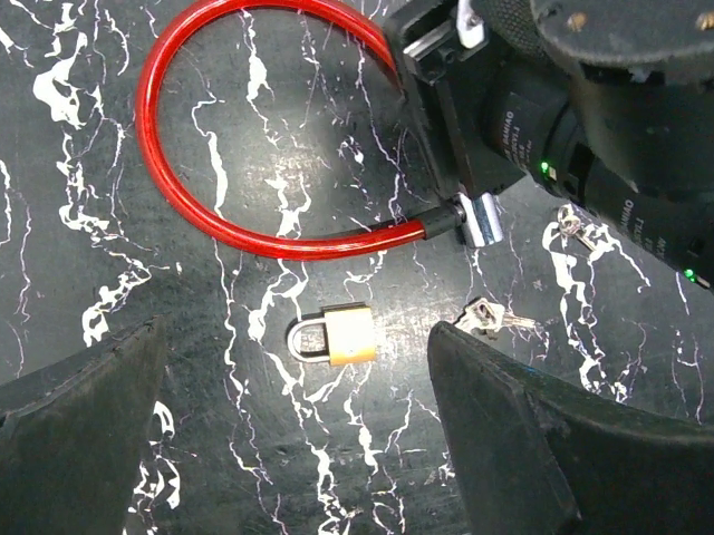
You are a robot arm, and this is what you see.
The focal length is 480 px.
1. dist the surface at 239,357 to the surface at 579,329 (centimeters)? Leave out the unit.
24.4
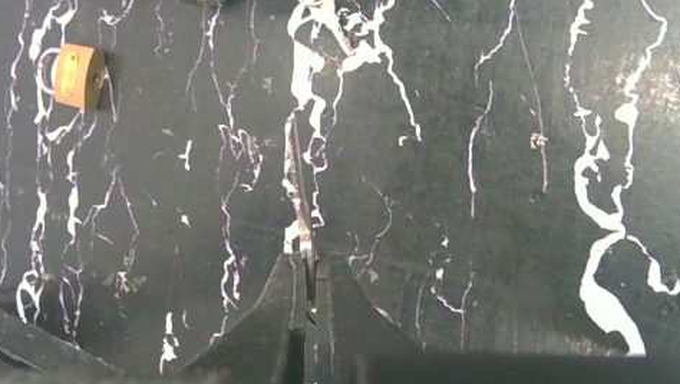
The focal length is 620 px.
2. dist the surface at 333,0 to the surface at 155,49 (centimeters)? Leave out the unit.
11.7
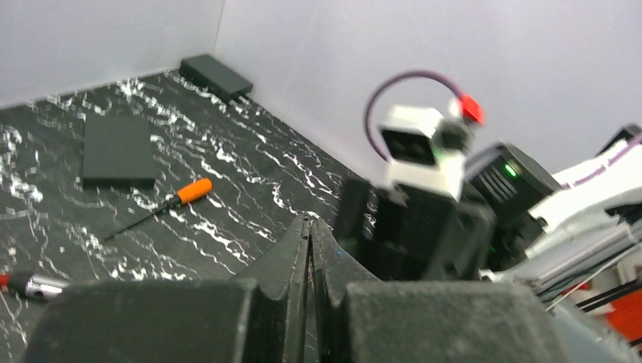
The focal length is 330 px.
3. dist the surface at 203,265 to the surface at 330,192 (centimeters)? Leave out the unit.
33.6
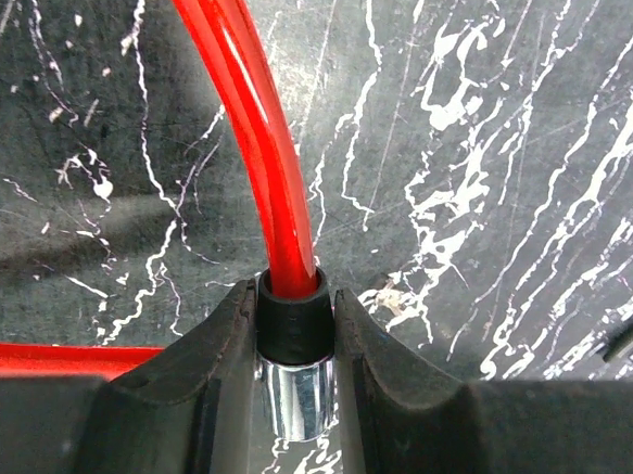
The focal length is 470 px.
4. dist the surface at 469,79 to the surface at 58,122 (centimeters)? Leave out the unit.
14.9
